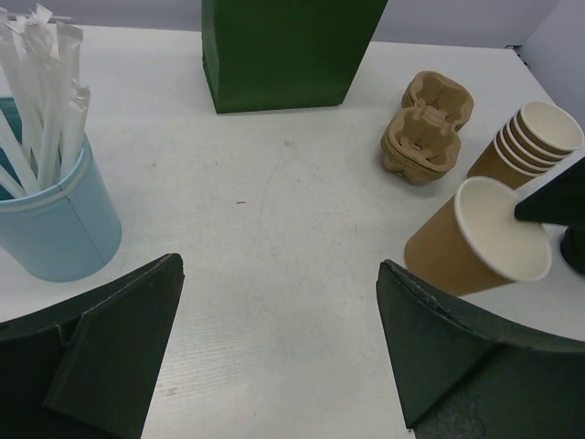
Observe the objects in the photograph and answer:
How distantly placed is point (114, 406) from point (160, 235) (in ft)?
1.142

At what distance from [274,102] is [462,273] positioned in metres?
0.383

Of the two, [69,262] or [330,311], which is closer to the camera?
[69,262]

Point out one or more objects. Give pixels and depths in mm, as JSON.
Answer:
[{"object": "beige moulded-pulp cup carrier", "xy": [426, 127], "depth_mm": 540}]

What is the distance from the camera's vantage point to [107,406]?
0.091 metres

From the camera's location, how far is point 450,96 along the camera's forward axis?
1.961ft

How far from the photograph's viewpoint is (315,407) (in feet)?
1.210

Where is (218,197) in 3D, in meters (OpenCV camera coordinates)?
(-0.093, -0.034, 0.466)

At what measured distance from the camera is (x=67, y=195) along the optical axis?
10.79 inches

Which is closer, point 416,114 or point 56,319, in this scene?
point 56,319

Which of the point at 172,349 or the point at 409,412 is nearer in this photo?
the point at 409,412

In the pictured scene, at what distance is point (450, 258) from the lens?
28.0 centimetres

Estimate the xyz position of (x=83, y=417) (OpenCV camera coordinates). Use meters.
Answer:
(-0.047, 0.044, 0.080)

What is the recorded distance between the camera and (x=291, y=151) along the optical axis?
1.738 feet

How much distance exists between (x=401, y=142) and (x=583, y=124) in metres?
0.499

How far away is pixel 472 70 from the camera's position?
74.7 cm

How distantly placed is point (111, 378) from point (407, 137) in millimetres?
546

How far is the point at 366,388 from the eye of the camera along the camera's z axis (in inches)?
15.31
